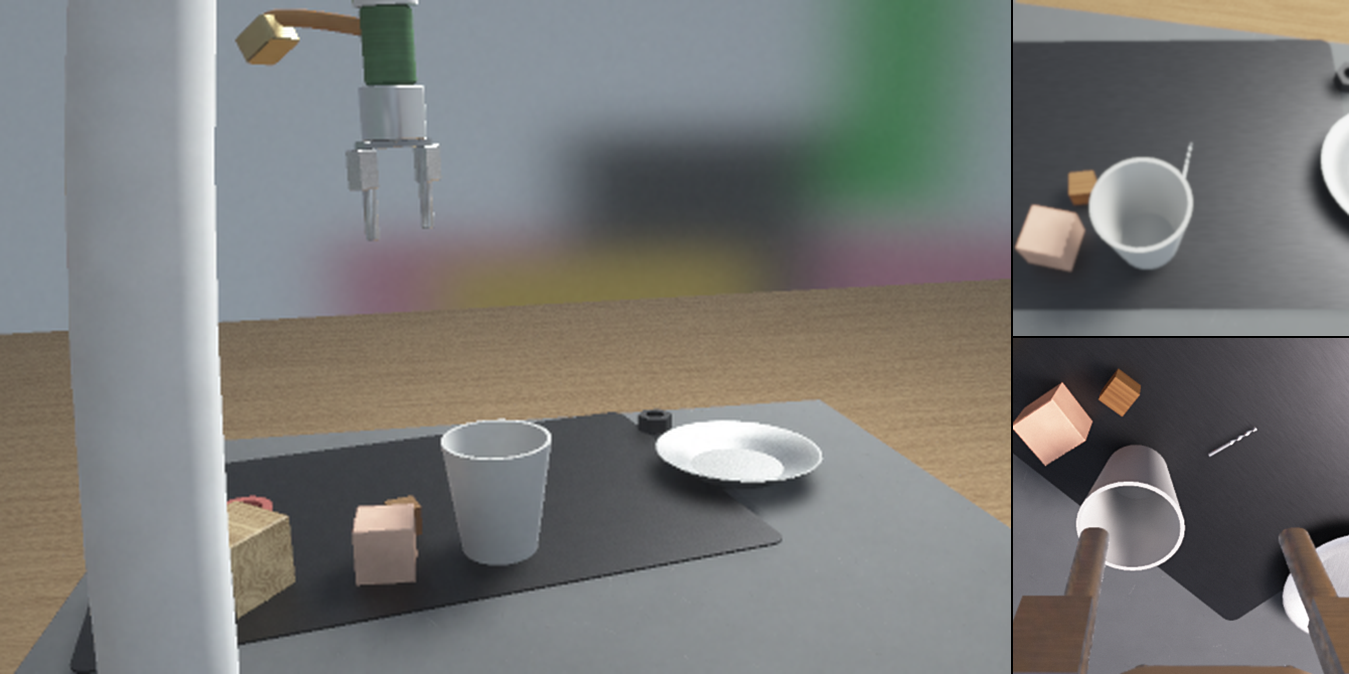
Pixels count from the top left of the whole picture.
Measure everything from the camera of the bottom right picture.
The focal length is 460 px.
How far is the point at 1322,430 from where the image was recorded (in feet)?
1.39

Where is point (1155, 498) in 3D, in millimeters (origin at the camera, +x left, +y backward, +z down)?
(25, -443, -7)

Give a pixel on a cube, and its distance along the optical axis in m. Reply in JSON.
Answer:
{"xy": [1119, 392], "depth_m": 0.371}

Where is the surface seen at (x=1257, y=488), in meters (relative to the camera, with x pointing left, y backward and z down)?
(-0.075, -0.454, -0.018)

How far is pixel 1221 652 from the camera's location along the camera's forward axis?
585 mm

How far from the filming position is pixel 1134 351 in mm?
377

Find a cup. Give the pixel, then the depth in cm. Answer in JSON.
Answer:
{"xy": [1135, 509], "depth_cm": 44.0}

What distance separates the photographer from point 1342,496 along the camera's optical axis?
1.515 ft

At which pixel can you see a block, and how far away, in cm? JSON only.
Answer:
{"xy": [1052, 424], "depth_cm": 36.4}

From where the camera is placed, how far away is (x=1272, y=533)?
1.589 feet

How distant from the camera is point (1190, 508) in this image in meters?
0.46

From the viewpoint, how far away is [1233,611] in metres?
0.54

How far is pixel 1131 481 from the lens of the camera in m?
0.34
